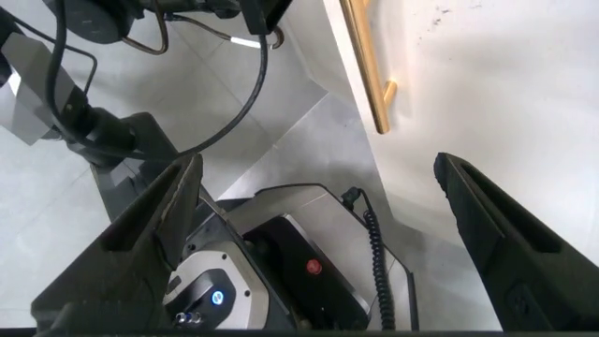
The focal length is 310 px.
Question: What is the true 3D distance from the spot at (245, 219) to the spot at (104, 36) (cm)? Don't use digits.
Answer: Forty-seven centimetres.

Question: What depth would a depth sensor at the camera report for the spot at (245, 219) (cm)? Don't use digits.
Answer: Seventy-four centimetres.

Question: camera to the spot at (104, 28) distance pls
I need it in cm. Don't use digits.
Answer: Thirty-eight centimetres.

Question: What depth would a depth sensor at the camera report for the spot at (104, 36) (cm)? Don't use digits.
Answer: Thirty-nine centimetres.

